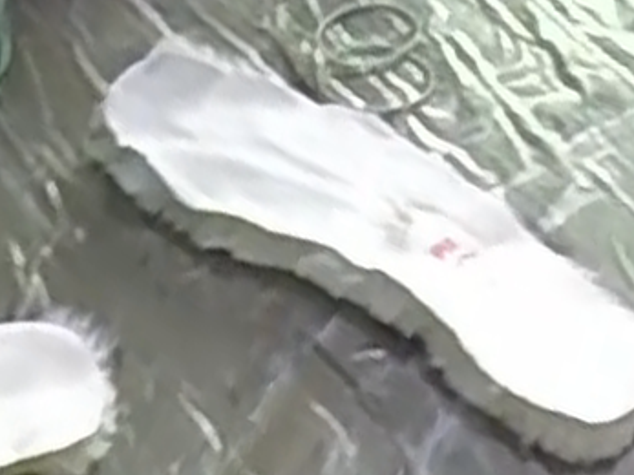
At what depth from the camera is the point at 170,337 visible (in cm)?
50.8

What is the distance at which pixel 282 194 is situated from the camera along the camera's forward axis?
1.796 feet

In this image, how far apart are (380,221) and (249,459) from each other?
0.379 feet

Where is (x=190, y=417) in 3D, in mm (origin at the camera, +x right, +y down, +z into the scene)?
(-42, 61, 484)

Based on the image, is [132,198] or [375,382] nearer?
[375,382]

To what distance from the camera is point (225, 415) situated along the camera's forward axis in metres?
0.484

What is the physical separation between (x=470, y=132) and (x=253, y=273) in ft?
0.431

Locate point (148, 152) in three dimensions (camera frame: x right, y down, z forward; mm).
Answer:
(-65, -33, 559)

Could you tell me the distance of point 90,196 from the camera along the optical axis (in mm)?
562

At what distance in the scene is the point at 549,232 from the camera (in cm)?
56.5

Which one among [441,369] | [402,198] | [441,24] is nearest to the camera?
[441,369]

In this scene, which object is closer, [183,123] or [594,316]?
[594,316]

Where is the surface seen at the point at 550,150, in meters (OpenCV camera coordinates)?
(0.099, -0.037, 0.600)

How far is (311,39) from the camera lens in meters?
0.655

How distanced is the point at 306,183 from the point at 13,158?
122mm

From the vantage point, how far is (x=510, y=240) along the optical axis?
1.749ft

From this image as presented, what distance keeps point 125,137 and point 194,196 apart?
0.041 meters

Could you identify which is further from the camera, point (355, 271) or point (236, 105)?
point (236, 105)

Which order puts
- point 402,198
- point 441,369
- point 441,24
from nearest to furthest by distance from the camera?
1. point 441,369
2. point 402,198
3. point 441,24

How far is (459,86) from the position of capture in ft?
2.079

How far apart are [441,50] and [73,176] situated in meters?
0.184

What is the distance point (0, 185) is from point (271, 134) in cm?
10.8

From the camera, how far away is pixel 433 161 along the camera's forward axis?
0.573 meters
